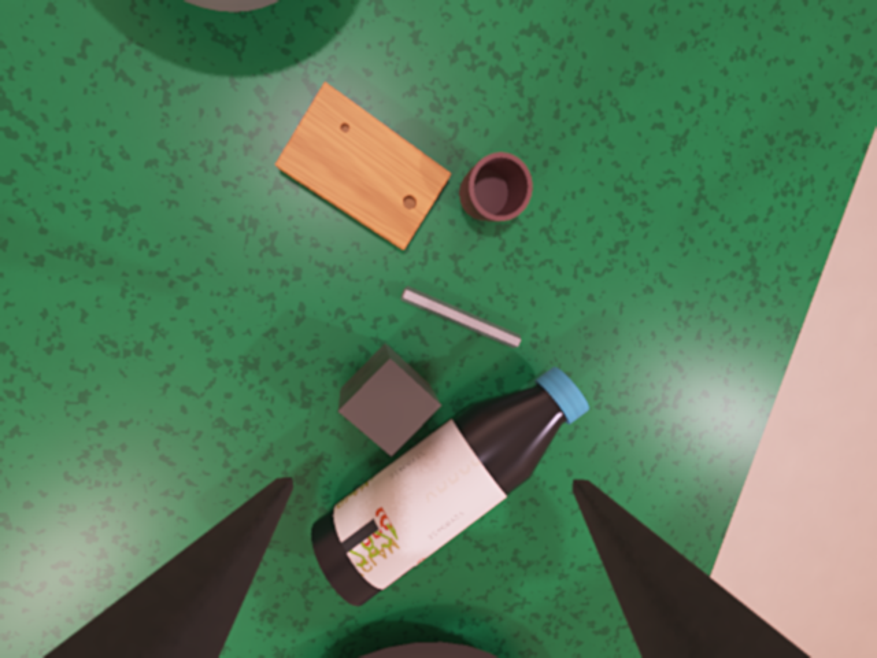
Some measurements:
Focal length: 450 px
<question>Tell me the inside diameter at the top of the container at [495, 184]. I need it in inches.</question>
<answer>1.1</answer>
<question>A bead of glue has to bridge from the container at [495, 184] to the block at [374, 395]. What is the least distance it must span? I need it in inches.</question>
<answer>3.3</answer>
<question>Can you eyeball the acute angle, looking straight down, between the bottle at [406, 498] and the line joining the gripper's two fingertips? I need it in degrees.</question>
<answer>35</answer>
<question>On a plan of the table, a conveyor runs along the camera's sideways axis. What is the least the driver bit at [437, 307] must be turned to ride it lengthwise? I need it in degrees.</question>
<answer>24</answer>
